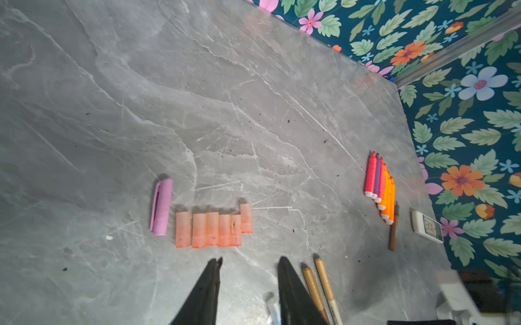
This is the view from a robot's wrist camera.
**Question:** Figure out the distance from the fingertips to the pink cap. Answer in a sentence.
**Answer:** I estimate 14.2cm.

